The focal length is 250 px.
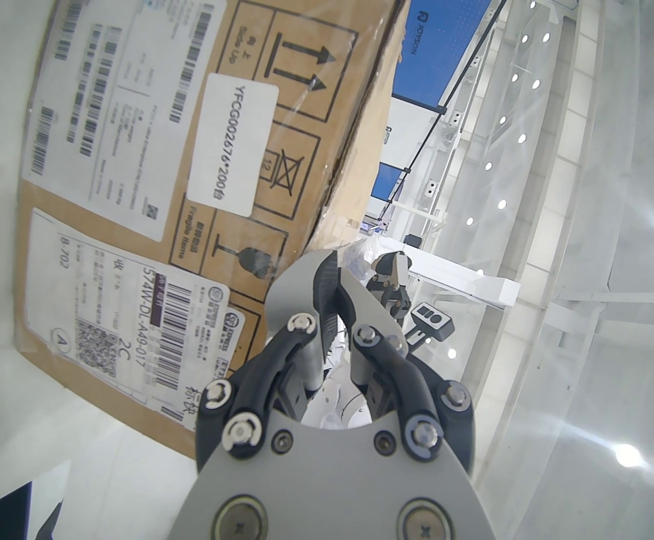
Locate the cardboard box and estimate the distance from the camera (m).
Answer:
(153, 128), 0.097 m

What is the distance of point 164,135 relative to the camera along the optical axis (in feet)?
0.317

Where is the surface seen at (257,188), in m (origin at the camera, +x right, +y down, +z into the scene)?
(-0.030, -0.032, 0.096)

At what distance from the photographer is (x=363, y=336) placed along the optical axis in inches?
3.36

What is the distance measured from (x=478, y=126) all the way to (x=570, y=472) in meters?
6.900

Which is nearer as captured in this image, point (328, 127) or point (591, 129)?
point (328, 127)

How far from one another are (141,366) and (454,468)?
0.141 metres

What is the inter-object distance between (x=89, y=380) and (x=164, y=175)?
0.400ft

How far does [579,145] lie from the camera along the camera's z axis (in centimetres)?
424.2

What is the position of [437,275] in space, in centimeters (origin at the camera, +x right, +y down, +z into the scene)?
(221.8, 12.3, 521.2)

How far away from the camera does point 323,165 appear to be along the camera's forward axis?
92 millimetres

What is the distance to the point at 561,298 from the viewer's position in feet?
13.691

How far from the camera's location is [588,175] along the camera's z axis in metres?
4.225

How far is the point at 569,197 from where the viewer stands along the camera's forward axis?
4.310 meters

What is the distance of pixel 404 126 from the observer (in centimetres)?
286.0

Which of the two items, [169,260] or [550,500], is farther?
[550,500]

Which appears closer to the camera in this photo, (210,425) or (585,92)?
(210,425)

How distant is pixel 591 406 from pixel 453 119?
19.444ft
